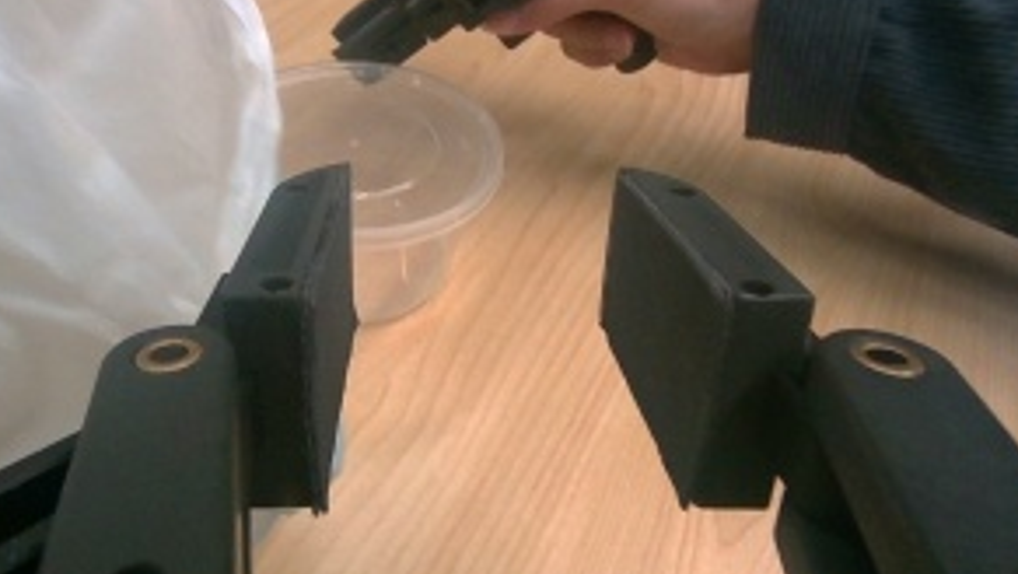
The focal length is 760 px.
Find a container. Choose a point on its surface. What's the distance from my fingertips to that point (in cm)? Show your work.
Where the fingertips would meet: pixel (477, 257), depth ≈ 11.4 cm
Container: pixel (379, 117), depth ≈ 32.7 cm
Ahead = object depth − fingertip depth = 32.7 − 11.4 = 21.3 cm
Right of the fingertips ≈ -2.4 cm
Down from the fingertips ≈ -4.6 cm
Straight-line distance = √(ahead² + right² + down²) = √(21.3² + (-2.4)² + (-4.6)²) = 21.9 cm
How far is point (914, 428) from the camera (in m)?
0.060
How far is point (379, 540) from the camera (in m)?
0.251
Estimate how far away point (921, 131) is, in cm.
31.9
